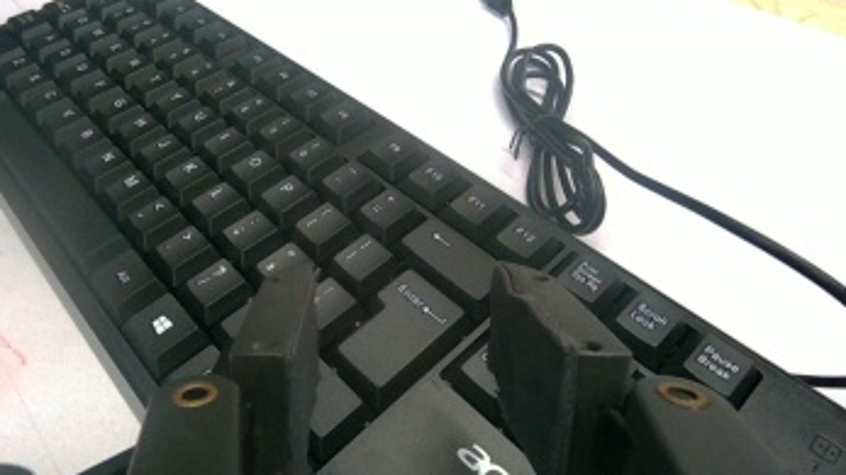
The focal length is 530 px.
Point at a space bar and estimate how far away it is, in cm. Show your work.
Location: (84, 230)
Opposite edges: (30, 196), (67, 168)
Span in the image = sqrt((67 - 30)^2 + (196 - 168)^2) = 46 px
Actual span ≈ 1.6 cm
Depth = focal length * actual span / span in the image = 530 * 1.6 / 46 = 18.4 cm
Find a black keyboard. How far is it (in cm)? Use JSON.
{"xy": [191, 169], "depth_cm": 18.7}
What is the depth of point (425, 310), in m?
0.147
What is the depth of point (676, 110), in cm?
23.6
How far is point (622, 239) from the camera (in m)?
0.190
